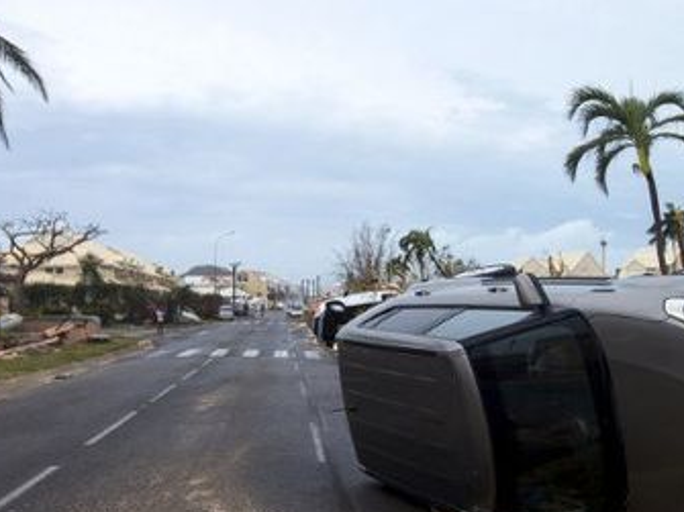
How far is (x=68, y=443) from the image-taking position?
12600mm

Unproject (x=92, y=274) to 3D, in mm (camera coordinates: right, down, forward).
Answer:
(-16742, 1244, 68820)

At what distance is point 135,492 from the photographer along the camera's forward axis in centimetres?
894

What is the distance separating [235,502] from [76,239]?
61552 millimetres

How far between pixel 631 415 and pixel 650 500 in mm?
490

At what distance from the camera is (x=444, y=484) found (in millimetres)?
6689

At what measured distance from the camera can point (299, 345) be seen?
40.5 metres

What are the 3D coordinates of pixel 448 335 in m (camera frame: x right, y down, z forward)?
(0.67, 0.50, 6.43)

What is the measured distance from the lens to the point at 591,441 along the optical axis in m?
5.71

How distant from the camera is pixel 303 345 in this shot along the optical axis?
133 ft

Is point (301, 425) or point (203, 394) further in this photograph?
point (203, 394)

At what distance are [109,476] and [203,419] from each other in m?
5.09

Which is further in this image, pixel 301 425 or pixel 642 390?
pixel 301 425

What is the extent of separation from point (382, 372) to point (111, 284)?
6497 cm

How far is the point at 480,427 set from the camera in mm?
6055

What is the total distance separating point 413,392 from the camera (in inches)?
264

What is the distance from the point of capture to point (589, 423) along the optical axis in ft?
18.8

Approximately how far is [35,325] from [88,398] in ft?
98.4

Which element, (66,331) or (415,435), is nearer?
(415,435)

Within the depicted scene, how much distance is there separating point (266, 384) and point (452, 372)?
15460 mm

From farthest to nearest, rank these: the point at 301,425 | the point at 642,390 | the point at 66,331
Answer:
the point at 66,331 → the point at 301,425 → the point at 642,390

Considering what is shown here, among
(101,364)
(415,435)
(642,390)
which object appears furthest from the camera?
(101,364)

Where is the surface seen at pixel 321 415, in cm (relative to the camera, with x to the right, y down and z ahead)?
(-30, 235, 1503)
